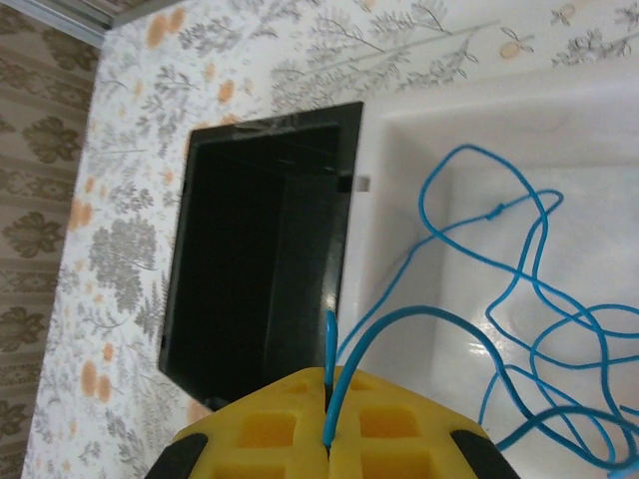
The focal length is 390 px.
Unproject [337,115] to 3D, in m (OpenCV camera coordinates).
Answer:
(0.006, -0.052, 0.163)

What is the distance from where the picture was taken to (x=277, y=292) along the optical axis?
0.275 metres

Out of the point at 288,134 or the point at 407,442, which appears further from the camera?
the point at 288,134

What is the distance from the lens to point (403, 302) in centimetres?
17.0

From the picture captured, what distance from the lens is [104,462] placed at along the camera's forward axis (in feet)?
1.325

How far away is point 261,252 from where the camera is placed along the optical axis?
0.875 ft

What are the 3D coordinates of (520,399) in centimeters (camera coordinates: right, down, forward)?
(9.0, 7.3, 17.5)

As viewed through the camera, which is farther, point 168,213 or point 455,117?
point 168,213

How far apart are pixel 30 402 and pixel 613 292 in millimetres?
757

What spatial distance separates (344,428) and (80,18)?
0.687m

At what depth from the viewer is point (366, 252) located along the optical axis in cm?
14.7

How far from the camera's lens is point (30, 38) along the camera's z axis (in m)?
0.527

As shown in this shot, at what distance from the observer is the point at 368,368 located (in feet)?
0.491

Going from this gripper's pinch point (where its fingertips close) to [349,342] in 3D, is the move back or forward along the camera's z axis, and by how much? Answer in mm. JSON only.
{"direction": "forward", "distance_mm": 53}

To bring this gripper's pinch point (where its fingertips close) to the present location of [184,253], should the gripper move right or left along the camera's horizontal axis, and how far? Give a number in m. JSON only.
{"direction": "left", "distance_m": 0.080}

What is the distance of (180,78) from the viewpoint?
0.395m

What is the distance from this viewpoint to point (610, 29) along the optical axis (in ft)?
0.569

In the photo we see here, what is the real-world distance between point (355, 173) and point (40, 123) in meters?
0.592

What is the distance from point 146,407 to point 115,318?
0.359 feet

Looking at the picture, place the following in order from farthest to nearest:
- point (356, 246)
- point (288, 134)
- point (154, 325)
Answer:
point (154, 325), point (288, 134), point (356, 246)

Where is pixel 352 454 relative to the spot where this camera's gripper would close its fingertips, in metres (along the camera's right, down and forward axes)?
(0.003, -0.003, -0.035)

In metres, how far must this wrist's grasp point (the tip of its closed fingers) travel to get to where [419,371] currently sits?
0.112

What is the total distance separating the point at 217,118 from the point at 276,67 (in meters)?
0.075

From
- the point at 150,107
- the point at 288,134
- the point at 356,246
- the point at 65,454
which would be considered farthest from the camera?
the point at 65,454

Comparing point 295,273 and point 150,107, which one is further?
point 150,107

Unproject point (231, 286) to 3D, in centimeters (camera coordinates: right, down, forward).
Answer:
(-5.8, 3.0, 24.9)

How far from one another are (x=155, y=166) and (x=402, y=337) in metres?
0.336
